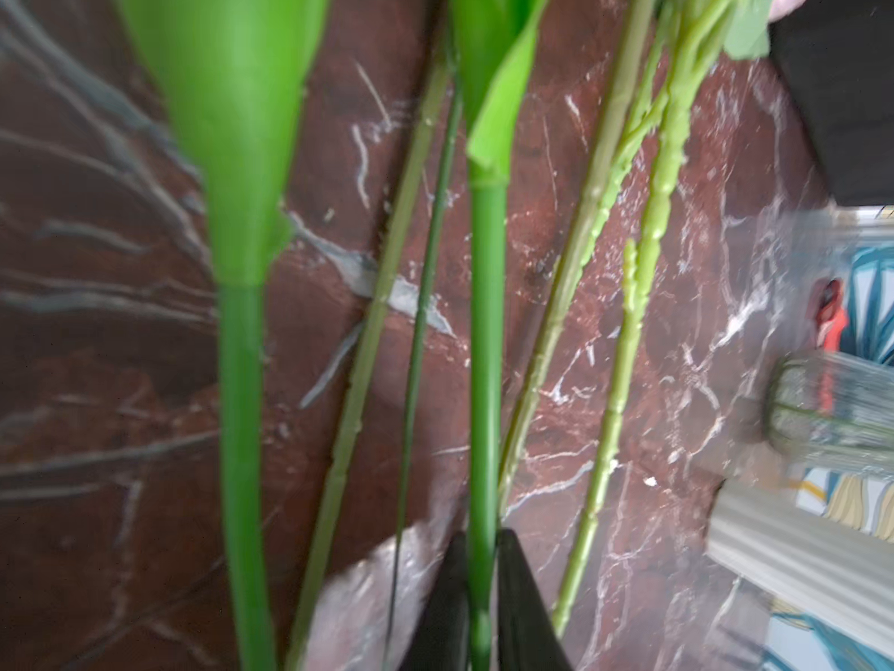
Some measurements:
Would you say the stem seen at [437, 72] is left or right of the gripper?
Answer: left
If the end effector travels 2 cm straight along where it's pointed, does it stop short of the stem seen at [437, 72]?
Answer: yes
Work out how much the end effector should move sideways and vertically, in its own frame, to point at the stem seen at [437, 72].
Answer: 1.0 cm to the left, 9.8 cm up
